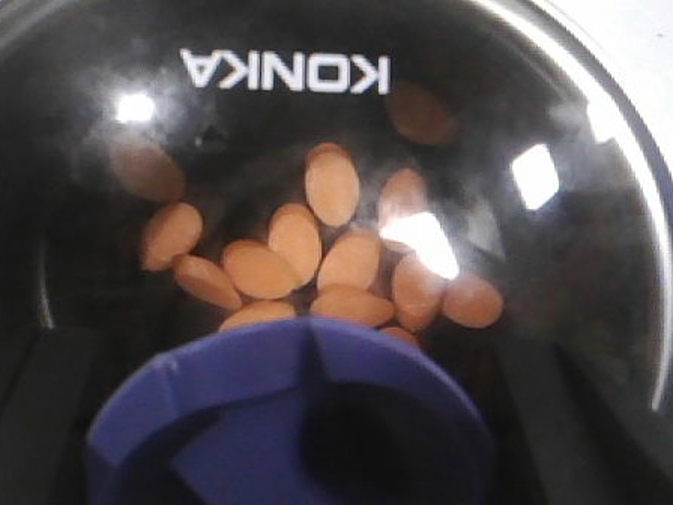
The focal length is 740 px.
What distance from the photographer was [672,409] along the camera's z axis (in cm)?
18.2

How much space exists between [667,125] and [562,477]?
18.5 centimetres

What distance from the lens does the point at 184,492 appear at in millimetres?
97

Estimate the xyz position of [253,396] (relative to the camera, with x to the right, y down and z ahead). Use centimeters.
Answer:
(-1.1, 1.8, 9.6)

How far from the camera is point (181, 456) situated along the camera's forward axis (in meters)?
0.096

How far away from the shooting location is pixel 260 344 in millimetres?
96

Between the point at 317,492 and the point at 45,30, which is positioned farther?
the point at 45,30

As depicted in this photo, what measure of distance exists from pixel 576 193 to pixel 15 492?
0.148m

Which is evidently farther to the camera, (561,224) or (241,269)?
(241,269)

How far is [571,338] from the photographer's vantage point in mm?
197

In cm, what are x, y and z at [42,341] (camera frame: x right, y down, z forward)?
(-4.2, 1.3, 10.4)

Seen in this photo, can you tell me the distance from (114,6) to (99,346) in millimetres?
91

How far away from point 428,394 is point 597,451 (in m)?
0.021

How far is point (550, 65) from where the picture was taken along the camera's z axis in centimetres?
17.7

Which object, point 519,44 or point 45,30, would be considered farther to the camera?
point 519,44

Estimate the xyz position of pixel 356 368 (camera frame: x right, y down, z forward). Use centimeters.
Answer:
(0.3, 1.5, 9.7)

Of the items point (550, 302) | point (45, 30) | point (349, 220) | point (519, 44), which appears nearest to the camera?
point (45, 30)

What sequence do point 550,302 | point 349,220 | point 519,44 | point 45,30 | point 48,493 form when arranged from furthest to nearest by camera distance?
point 349,220 > point 550,302 > point 519,44 > point 45,30 > point 48,493

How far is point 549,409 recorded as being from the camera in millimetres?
101

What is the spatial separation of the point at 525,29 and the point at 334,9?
0.045 m

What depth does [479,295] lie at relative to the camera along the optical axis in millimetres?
225

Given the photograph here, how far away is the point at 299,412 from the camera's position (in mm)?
97
